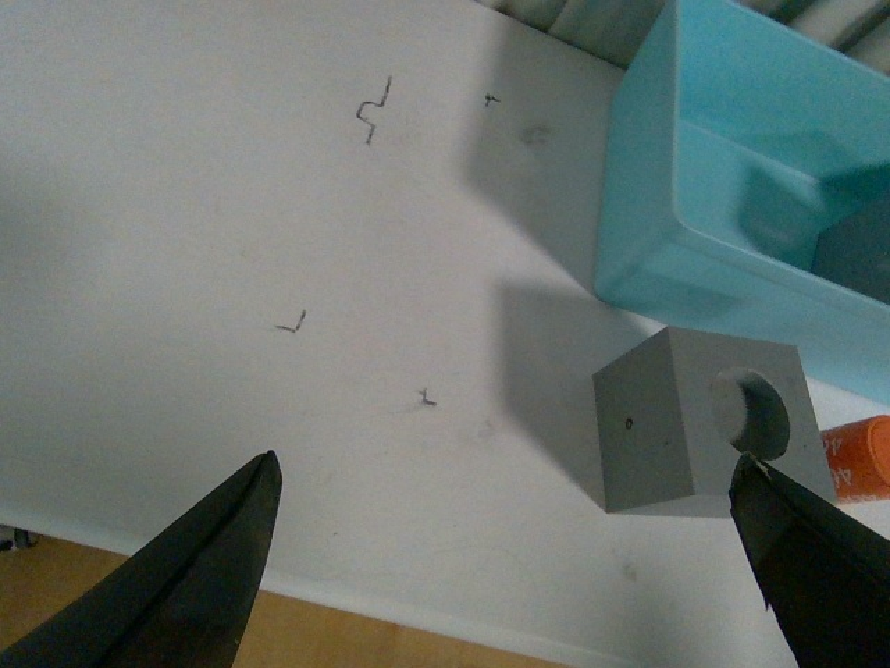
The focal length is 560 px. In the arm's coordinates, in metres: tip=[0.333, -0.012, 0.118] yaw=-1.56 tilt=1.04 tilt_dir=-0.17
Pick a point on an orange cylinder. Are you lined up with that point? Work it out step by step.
Orange cylinder: pixel (857, 448)
Where the gripper would land if it went straight down: (329, 571)
Offset right in the image ~ 0.278 m
Offset up in the image ~ 0.067 m
Image right, in the arm's axes = (cos(yaw), sin(yaw)) = (cos(-1.56), sin(-1.56)) = (0.011, -1.000)
Image up, in the arm's axes = (-sin(yaw), cos(yaw)) = (1.000, 0.011)
Move = offset right * image right + offset up * image up = 0.278 * (0.011, -1.000) + 0.067 * (1.000, 0.011) = (0.070, -0.277) m
Target = tip + move = (0.333, -0.012) + (0.070, -0.277) = (0.403, -0.289) m
Distance to move = sqrt(0.070**2 + (-0.277)**2) = 0.286 m
Lined up (within 0.02 m)? 0.286 >= 0.02, so no
